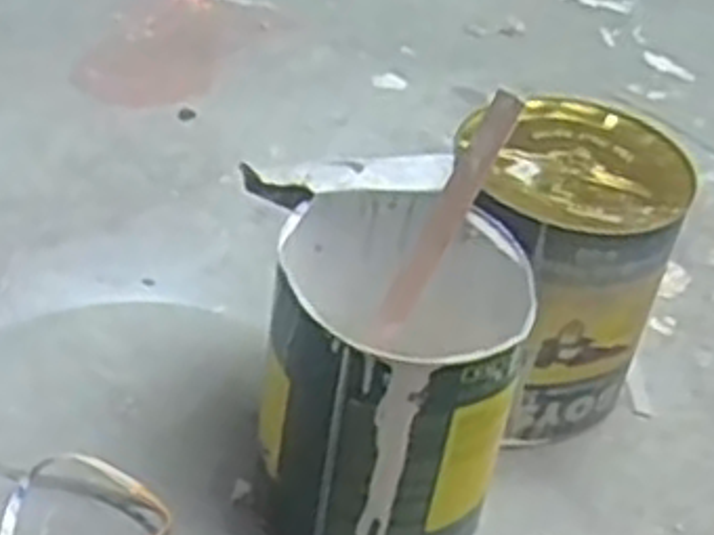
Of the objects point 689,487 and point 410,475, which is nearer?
point 410,475

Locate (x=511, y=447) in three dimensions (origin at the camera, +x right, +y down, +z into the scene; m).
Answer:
(0.115, 0.136, 0.948)

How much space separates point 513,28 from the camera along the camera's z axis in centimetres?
151.4

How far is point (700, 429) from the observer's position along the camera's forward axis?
996 mm

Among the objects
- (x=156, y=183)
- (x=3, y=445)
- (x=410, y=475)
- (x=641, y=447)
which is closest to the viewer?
(x=410, y=475)

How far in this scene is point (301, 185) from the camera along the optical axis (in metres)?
0.813

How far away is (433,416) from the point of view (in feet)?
2.411

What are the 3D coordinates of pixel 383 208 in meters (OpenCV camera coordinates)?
(0.017, -0.039, 0.840)

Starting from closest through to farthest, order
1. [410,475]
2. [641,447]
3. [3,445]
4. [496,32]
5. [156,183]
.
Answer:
[410,475], [3,445], [641,447], [156,183], [496,32]

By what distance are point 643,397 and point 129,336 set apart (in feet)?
1.367

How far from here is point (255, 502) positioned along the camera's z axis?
86.8 centimetres

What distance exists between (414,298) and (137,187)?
422 millimetres

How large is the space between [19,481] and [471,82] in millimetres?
743

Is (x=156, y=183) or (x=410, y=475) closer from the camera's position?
(x=410, y=475)

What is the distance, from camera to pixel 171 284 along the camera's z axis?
1.057m

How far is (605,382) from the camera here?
3.114 ft

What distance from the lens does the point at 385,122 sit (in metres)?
1.314

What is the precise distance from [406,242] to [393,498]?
17.8 centimetres

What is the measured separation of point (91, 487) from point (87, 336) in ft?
0.550

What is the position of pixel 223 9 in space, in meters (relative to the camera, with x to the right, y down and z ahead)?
(-0.154, -0.297, 1.455)

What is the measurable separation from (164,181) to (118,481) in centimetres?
39.4

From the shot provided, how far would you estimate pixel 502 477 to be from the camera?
3.014ft

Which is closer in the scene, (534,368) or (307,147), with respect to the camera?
(534,368)
